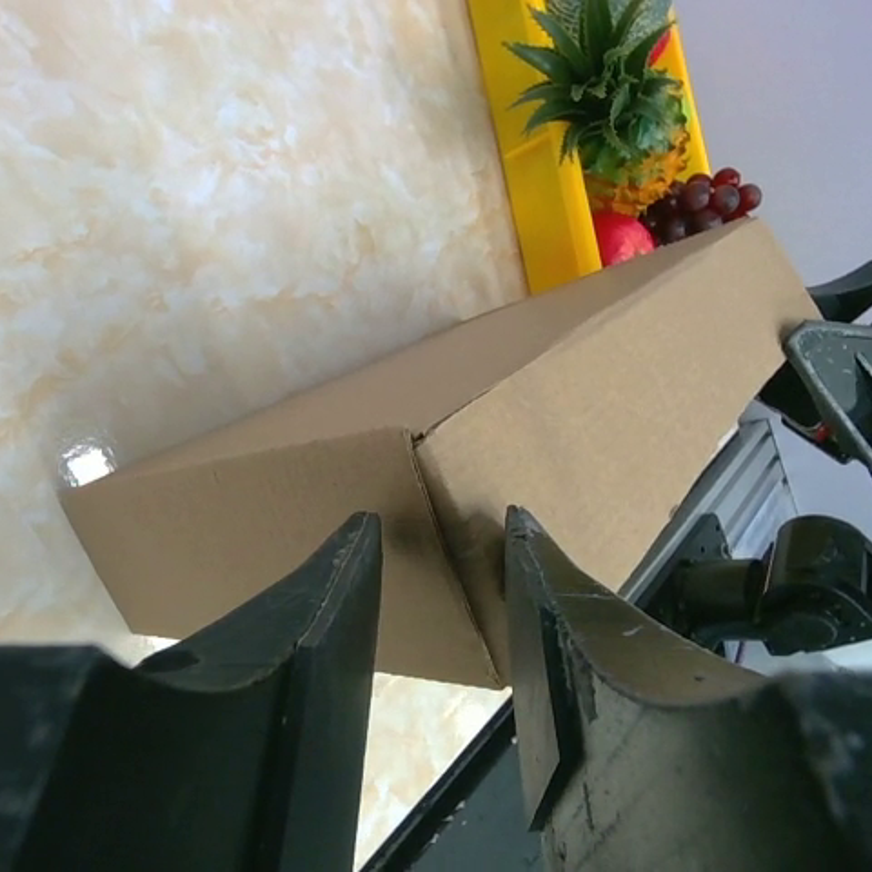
Q: State the lateral offset of the box seen at (x=580, y=404) with respect to the gripper tips. Give it in centimetres.
A: 3.7 to the right
Q: how much further forward from the gripper tips to the box seen at (x=580, y=404)
Give it in centimetres. Number only.
A: 4.5
Q: How far ahead, along the approach direction, is the fruit tray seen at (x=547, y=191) from the gripper fingers in centimetres? Number only.
A: 34.8
Q: Which way is the fruit tray from the fingertips, left or right, and how far in centimetres?
A: 7.1 to the right
